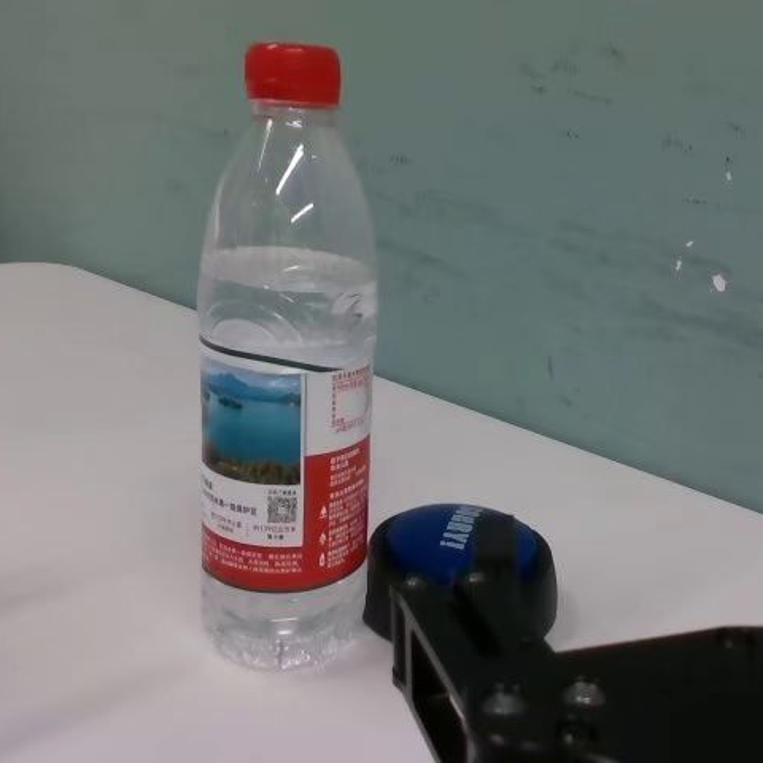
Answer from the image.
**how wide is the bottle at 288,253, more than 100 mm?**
no

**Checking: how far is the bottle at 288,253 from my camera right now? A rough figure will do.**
That's 321 mm.

